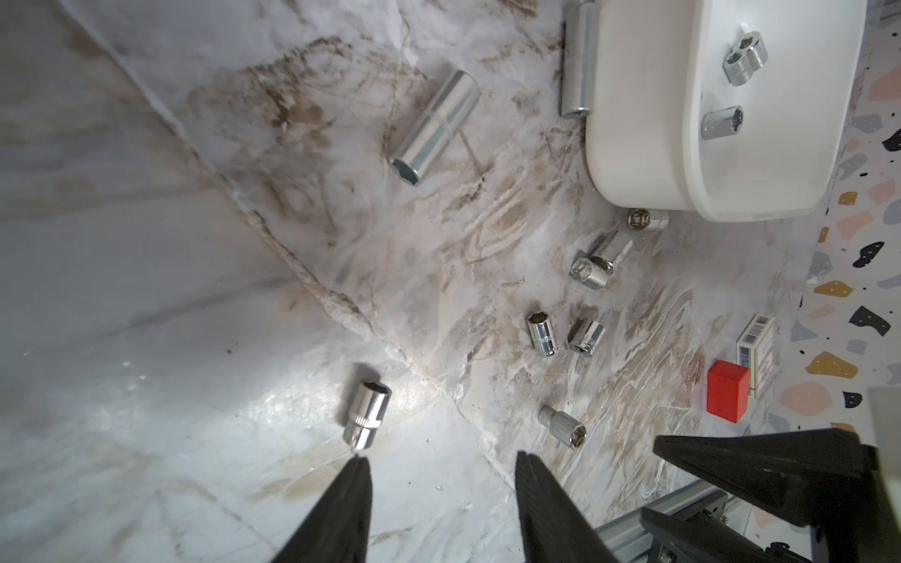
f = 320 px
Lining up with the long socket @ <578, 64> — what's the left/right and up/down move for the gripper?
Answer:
Right: 2.8 inches; up: 4.5 inches.
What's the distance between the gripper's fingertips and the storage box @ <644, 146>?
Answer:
6.7 inches.
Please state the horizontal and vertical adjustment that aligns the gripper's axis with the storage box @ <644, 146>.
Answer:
Right: 4.0 inches; up: 3.1 inches.
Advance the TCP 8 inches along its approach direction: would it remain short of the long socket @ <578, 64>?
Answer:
Nope.
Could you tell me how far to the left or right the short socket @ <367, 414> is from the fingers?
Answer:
Left: 1.3 inches.
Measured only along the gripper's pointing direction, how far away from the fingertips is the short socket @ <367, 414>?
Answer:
1.5 inches.
